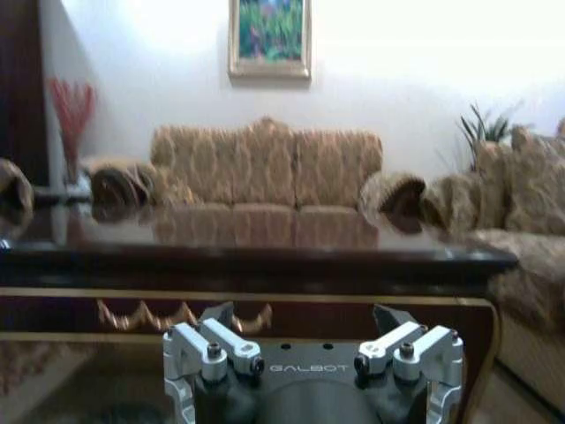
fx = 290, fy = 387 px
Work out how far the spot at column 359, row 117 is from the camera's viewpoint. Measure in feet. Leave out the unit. 9.2
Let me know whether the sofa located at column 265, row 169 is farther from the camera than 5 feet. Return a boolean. true
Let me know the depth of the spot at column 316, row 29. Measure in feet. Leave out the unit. 9.0
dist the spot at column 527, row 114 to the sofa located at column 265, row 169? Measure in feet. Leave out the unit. 8.5
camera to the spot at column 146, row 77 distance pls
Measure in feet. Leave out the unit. 9.2
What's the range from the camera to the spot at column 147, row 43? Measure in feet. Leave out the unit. 9.1
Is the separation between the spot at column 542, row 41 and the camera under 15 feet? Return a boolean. true
